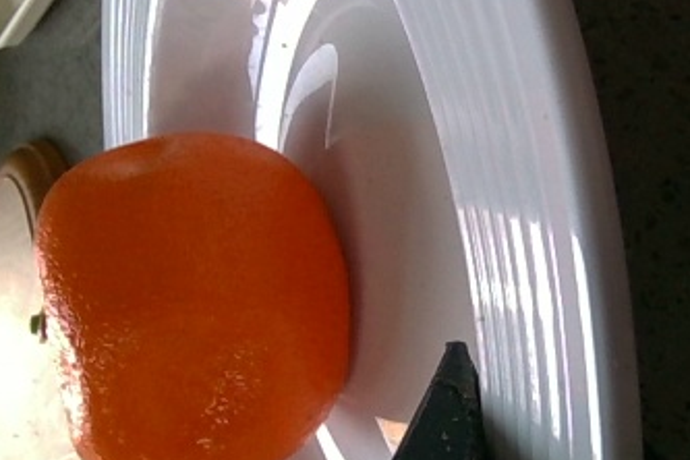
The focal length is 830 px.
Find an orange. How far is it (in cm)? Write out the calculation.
Location: (189, 255)
Endpoints: (53, 345), (344, 272)
Size in pixels = √((344 - 53)² + (345 - 272)²) = 300 px
Actual size ≈ 5.2 cm
Distance = focal length · actual size / size in pixels = 830 · 5.2 / 300 = 14.4 cm
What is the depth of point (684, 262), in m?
0.131
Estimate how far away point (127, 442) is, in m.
0.139
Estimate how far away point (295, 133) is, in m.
0.170
